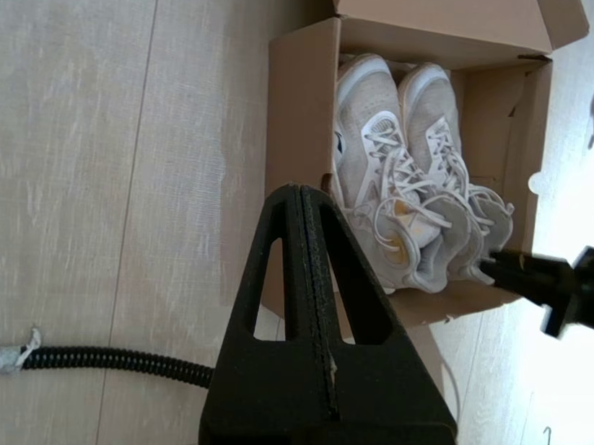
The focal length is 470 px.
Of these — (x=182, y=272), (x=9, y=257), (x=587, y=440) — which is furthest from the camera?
(x=587, y=440)

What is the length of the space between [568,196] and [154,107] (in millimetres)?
780

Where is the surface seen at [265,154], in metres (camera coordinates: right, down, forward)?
(-0.038, -0.077, 0.537)

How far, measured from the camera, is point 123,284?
0.468 metres

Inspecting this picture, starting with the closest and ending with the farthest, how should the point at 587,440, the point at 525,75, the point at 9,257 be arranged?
the point at 9,257, the point at 525,75, the point at 587,440

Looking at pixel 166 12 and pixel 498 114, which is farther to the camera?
pixel 498 114

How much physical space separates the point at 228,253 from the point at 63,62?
0.836ft

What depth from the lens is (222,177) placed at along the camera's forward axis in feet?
1.673

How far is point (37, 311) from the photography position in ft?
1.398

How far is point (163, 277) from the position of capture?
19.32 inches

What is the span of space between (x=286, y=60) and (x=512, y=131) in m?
0.331

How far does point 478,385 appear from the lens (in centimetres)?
83.5

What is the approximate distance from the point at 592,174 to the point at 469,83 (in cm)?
42.6

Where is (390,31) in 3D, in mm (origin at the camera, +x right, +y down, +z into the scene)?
(92, -192, 478)

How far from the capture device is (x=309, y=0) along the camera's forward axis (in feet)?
1.752

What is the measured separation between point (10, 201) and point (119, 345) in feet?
0.594

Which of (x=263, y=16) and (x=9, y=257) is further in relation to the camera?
(x=263, y=16)

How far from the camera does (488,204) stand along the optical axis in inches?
23.14

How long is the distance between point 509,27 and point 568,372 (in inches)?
29.60

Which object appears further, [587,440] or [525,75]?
[587,440]

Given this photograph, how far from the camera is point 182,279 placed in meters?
0.503

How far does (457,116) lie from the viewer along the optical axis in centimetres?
67.8

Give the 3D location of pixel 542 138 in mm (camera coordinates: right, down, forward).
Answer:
(303, -105, 607)
